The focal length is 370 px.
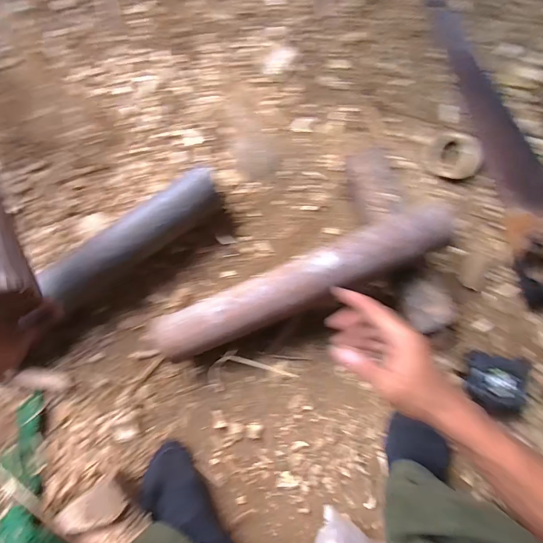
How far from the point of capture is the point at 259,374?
561 mm

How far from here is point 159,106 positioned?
0.57 metres

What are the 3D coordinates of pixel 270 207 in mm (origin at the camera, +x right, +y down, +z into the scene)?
(-1, -96, 572)

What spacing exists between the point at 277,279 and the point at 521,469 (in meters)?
0.32

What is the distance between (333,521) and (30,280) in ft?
1.63

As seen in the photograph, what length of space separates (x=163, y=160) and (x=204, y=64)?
161 millimetres

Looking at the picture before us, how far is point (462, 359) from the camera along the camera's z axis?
0.56 metres

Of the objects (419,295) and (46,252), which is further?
(46,252)

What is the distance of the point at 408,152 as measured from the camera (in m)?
0.57

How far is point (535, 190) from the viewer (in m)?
0.57

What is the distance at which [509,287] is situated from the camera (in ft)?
1.88

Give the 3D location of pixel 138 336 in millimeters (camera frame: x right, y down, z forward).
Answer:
(-206, 103, 572)

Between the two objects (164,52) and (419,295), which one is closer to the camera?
(419,295)

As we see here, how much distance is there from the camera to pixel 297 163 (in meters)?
0.57

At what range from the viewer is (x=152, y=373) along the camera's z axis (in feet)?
1.88

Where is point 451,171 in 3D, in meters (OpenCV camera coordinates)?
(0.277, -0.151, 0.572)

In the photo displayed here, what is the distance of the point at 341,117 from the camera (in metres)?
0.58

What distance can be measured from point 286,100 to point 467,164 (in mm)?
292

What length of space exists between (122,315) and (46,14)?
18.01 inches

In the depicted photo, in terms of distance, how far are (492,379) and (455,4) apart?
56.7 cm
